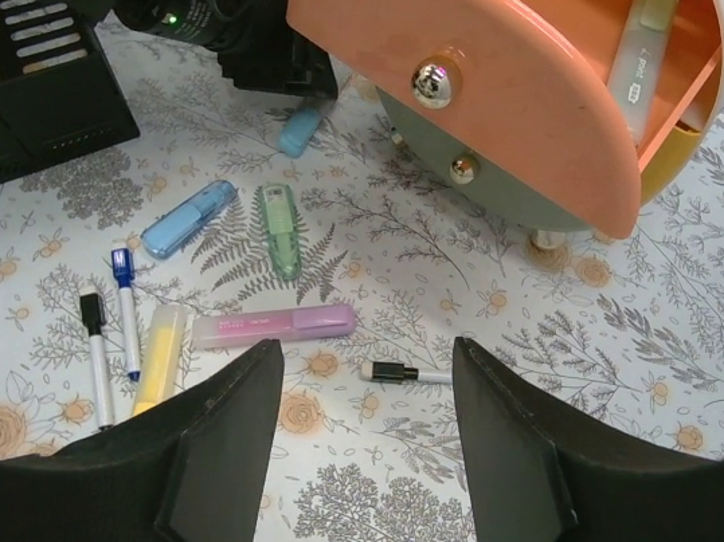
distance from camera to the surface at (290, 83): 41 centimeters.
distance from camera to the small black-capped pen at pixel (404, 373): 38 centimeters.
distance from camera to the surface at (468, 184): 42 centimeters.
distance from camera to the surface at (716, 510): 4 centimeters.
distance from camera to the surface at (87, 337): 39 centimeters.
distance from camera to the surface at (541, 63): 21 centimeters.
